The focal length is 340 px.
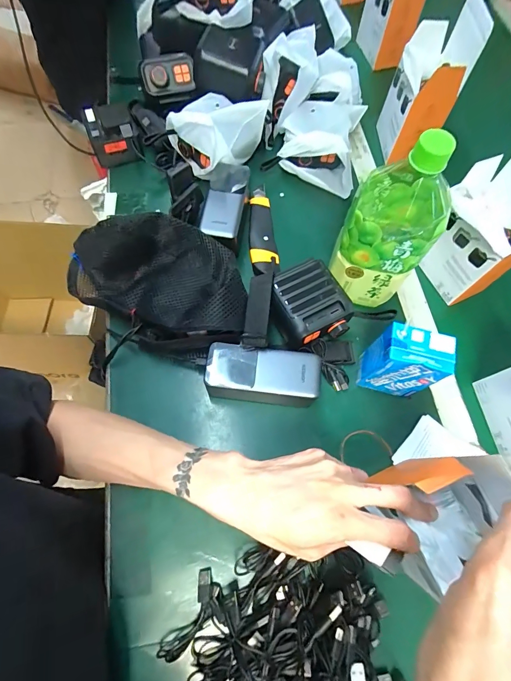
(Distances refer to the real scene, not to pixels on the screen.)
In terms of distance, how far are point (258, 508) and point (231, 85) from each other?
557 mm

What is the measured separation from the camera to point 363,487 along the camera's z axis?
10.50 inches

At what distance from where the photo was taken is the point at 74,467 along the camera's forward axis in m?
0.328

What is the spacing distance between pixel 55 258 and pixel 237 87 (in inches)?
30.91

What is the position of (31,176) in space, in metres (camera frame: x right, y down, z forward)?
(-0.907, -0.660, 1.392)

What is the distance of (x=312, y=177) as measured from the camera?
1.786 ft

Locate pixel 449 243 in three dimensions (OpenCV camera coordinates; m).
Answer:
(0.247, -0.123, 0.435)

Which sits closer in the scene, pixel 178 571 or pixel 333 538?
pixel 333 538

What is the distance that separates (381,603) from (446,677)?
205mm

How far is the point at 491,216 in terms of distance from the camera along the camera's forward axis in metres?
0.389

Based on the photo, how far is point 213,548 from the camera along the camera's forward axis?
0.362 metres

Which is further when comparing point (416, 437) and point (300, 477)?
point (416, 437)

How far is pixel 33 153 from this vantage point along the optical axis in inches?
53.25

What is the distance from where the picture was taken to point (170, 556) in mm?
358

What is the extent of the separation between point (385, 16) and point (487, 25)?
0.775 feet

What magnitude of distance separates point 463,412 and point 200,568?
0.366 metres

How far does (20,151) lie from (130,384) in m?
1.435

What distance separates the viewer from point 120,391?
44.0cm

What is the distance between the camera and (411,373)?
0.354 metres

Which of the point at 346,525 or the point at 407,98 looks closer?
the point at 346,525

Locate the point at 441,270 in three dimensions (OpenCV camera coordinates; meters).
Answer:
(0.256, -0.096, 0.469)

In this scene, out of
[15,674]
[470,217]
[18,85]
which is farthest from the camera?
[18,85]

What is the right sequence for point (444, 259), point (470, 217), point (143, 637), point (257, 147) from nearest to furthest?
point (143, 637)
point (470, 217)
point (444, 259)
point (257, 147)
